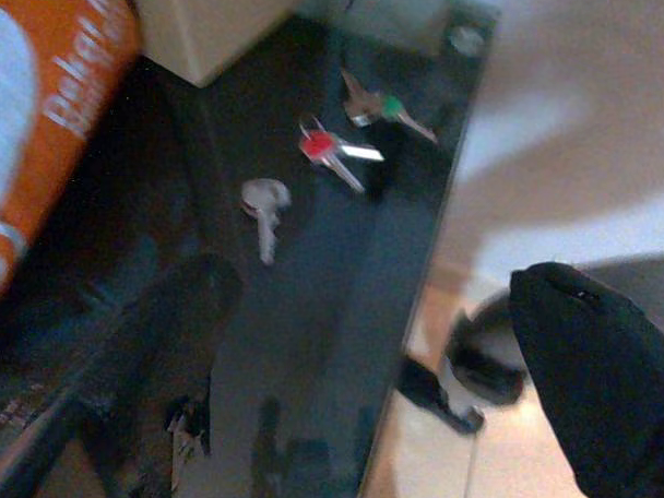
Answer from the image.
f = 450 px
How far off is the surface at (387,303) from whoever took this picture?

24.6 centimeters

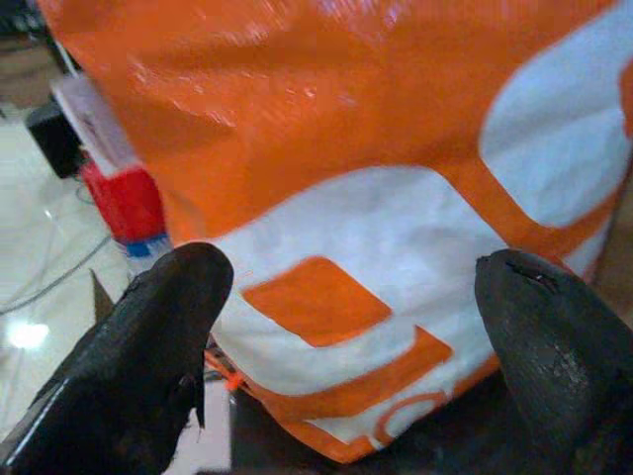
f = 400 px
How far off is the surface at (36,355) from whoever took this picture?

99.2 centimeters

